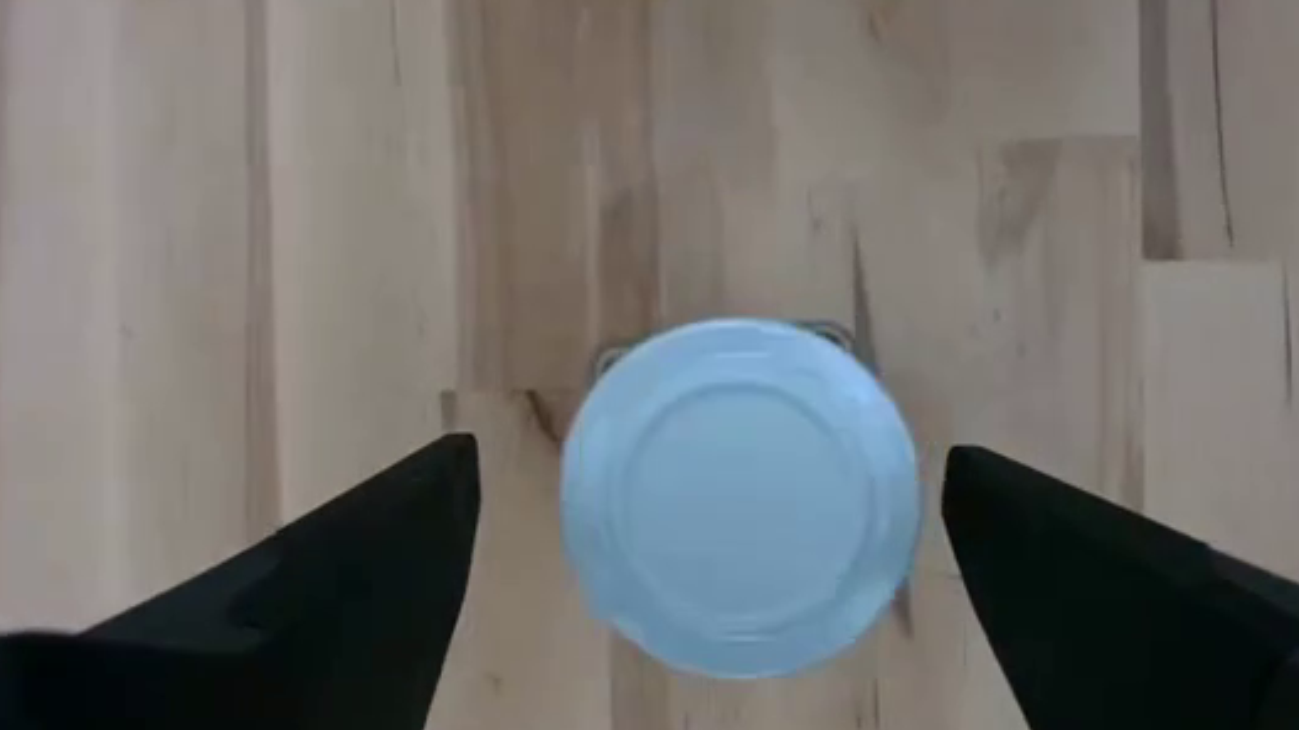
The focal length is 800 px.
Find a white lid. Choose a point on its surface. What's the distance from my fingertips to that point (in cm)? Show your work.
Where the fingertips would meet: at (719, 473), depth ≈ 10.9 cm
White lid: at (740, 464), depth ≈ 9.6 cm
Forward = object depth - fingertip depth = 9.6 - 10.9 = -1.3 cm
Right of the fingertips ≈ 0.1 cm
Down from the fingertips ≈ -0.3 cm
Straight-line distance = sqrt(forward^2 + right^2 + down^2) = sqrt((-1.3)^2 + 0.1^2 + (-0.3)^2) = 1.3 cm
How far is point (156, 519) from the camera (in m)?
0.213
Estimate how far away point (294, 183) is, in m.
0.209
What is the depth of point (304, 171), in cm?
20.9
